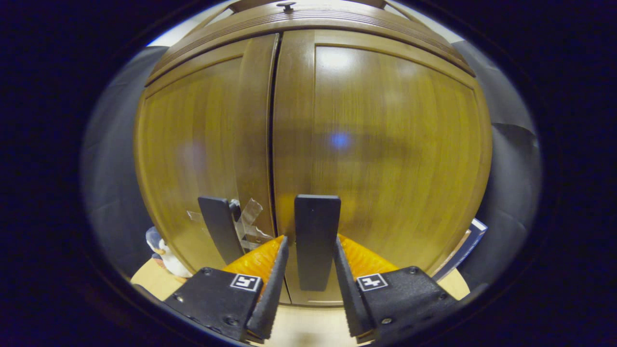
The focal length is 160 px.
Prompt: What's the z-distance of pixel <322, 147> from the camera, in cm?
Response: Estimated at 11.9 cm.

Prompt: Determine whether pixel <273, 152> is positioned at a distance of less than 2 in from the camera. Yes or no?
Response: No.

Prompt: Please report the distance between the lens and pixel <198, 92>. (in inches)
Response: I'd say 4.2 in.

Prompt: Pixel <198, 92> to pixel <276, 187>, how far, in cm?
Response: I get 14.5 cm.

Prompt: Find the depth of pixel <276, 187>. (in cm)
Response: Close to 13.2 cm.

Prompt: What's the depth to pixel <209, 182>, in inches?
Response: I'd estimate 5.4 in.

